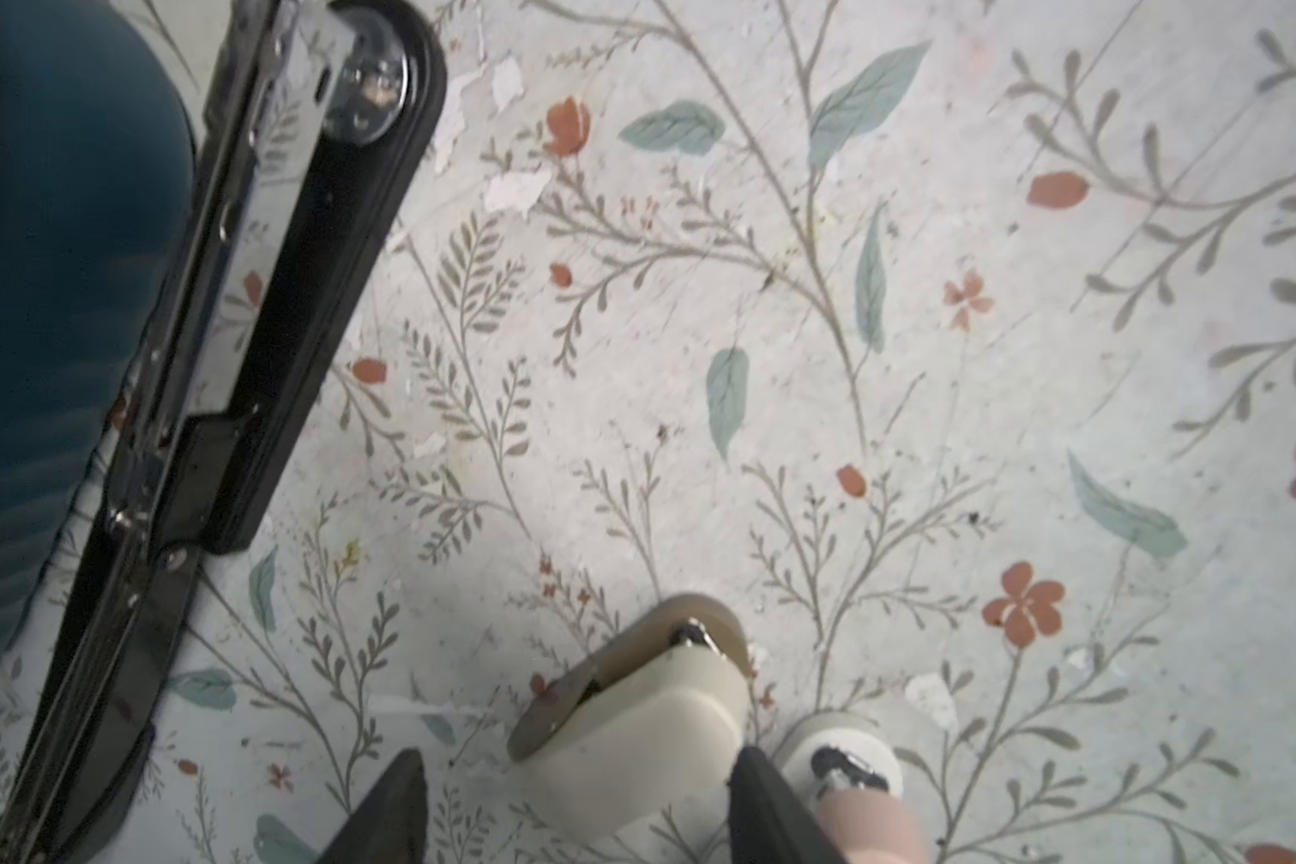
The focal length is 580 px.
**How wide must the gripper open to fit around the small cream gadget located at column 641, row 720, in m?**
0.044 m

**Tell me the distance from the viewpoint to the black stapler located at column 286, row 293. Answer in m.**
0.151 m

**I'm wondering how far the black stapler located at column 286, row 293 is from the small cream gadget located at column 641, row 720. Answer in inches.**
5.2 in

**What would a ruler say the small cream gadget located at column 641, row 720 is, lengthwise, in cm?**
6.2 cm

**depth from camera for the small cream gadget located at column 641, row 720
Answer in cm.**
12.2 cm

